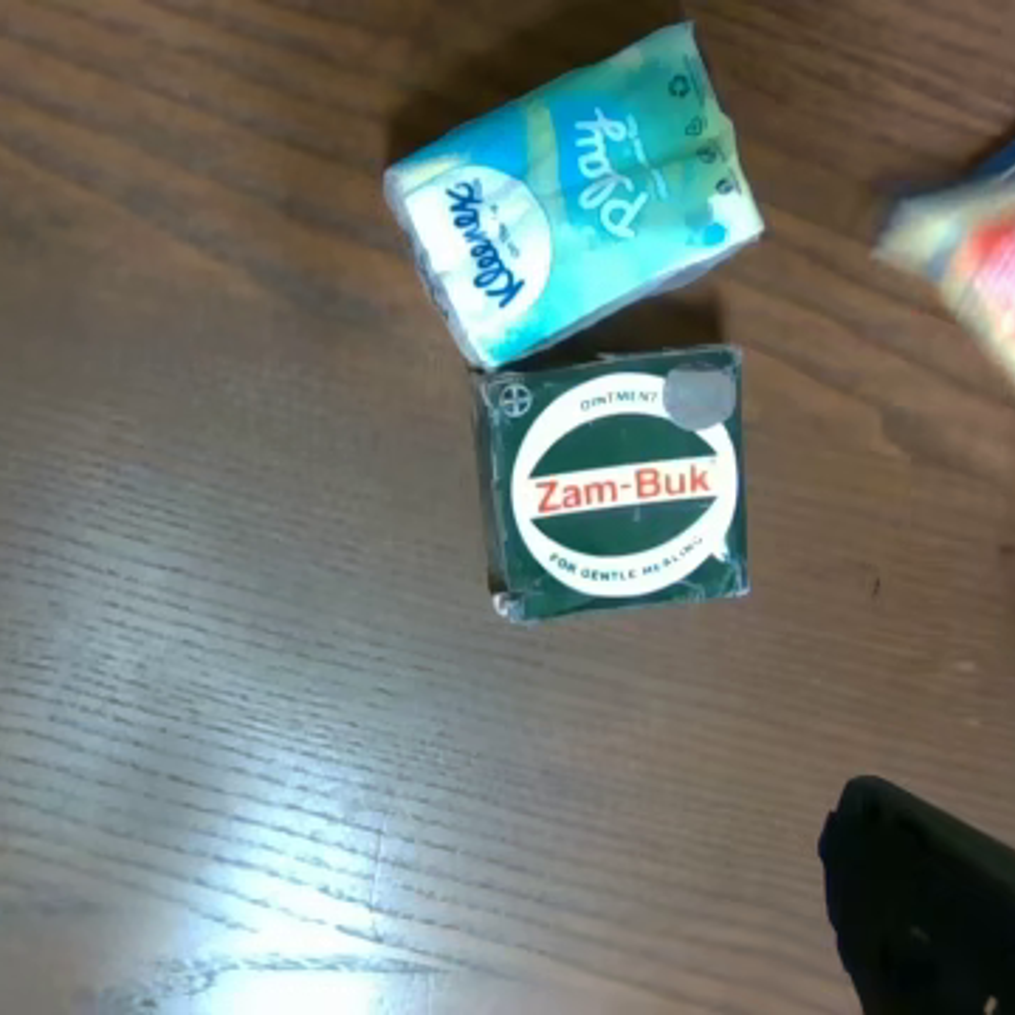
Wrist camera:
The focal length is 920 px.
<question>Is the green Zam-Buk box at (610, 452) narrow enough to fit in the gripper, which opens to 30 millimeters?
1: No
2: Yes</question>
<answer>1: No</answer>
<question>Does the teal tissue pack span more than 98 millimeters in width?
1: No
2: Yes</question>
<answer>1: No</answer>
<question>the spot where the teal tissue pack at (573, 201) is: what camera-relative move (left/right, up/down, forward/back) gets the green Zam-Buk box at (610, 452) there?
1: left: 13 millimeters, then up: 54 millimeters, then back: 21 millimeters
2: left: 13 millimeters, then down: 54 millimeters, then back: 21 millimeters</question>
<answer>1: left: 13 millimeters, then up: 54 millimeters, then back: 21 millimeters</answer>
